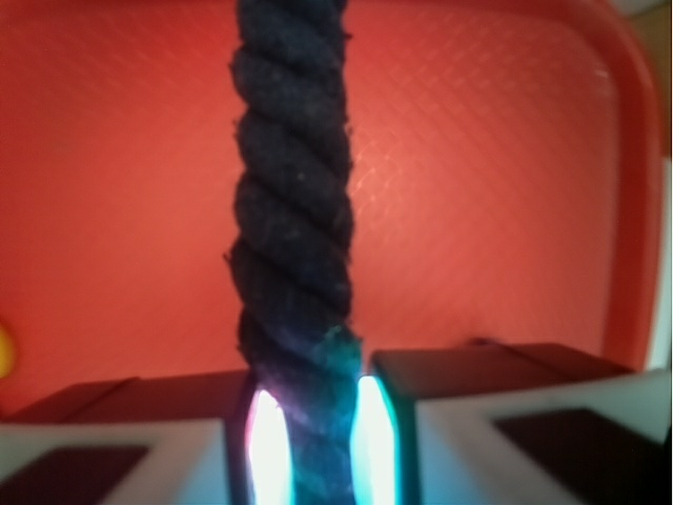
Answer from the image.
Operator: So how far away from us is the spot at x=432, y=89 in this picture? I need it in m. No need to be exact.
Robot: 0.14 m
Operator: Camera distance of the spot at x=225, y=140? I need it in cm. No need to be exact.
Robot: 14 cm
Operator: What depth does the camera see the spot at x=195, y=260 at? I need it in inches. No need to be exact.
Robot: 6 in
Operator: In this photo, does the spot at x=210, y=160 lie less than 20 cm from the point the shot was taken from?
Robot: yes
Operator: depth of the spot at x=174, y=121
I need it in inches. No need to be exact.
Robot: 5 in
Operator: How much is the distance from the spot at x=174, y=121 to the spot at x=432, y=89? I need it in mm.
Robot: 106 mm
